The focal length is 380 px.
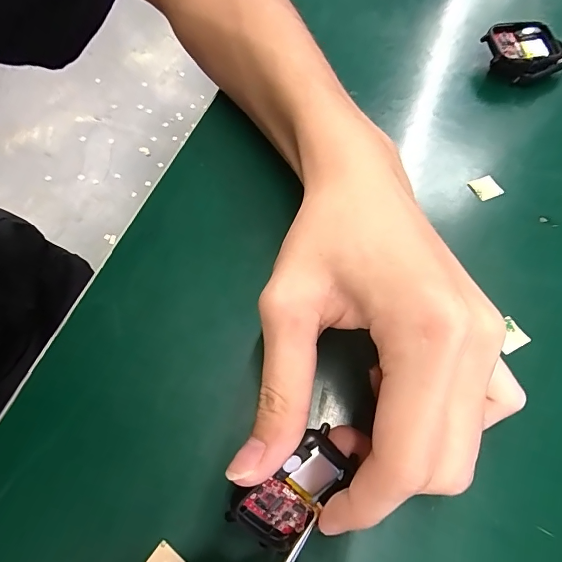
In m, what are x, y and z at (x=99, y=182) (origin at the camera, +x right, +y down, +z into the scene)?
(-0.569, -0.305, 1.223)

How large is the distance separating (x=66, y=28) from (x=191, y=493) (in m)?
0.304

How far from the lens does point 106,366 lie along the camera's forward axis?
0.185 metres

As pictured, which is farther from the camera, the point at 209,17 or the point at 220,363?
the point at 209,17

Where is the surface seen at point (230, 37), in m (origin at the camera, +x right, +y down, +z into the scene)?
(-0.030, -0.143, 0.232)

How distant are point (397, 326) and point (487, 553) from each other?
0.106m

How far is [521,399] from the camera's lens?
0.507 feet

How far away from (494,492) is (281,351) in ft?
0.347

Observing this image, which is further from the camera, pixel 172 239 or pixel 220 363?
pixel 172 239

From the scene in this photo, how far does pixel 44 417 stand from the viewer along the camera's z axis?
0.563ft

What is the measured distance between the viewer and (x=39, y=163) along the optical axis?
126.7cm

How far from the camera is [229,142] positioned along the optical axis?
0.860 feet

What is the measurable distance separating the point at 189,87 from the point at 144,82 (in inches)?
7.32

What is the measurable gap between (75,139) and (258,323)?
4.635 feet

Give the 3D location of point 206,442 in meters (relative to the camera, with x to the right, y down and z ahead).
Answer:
(-0.033, 0.073, 0.170)

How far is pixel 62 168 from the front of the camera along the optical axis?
4.146ft

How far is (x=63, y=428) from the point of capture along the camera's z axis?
0.169 metres

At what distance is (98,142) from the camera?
1314 millimetres

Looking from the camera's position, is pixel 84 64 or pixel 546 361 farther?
pixel 84 64

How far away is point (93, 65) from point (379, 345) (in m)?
1.781

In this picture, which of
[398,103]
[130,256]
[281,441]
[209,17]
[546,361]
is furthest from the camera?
[398,103]

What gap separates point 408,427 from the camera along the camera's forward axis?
0.113 meters

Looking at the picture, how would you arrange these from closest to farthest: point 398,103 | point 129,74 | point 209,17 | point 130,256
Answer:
point 130,256, point 209,17, point 398,103, point 129,74
